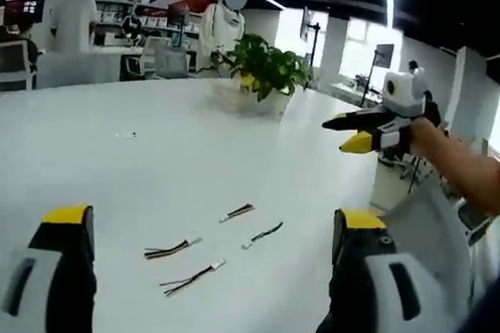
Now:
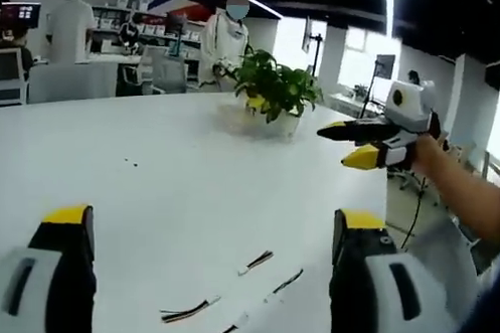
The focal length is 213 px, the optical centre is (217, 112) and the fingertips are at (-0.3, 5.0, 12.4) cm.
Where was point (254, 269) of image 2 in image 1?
[234, 218]
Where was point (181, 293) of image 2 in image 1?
[164, 233]
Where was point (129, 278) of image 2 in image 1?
[119, 221]
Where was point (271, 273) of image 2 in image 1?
[250, 223]
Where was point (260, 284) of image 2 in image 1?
[239, 231]
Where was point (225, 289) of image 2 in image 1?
[205, 232]
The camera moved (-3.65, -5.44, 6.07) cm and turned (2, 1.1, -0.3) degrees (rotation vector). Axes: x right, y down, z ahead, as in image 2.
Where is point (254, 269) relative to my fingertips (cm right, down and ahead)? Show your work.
In image 1: (234, 218)
Lens distortion: too large to triangulate
Estimated depth ~ 26.8 cm
Right of the camera ~ 5.9 cm
Down from the camera ~ 24.9 cm
From the fingertips = (right, down, depth) - fingertips = (5.9, 24.9, 26.8) - (-0.3, 5.0, 12.4) = (6.2, 19.9, 14.4) cm
Between the fingers? no
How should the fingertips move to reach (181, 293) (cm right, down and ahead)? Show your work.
In image 1: (164, 233)
Lens distortion: too large to triangulate
Estimated depth ~ 21.0 cm
Right of the camera ~ -4.9 cm
Down from the camera ~ 24.8 cm
From the fingertips = (right, down, depth) - fingertips = (-4.9, 24.8, 21.0) - (-0.3, 5.0, 12.4) = (-4.6, 19.8, 8.6) cm
Between the fingers? no
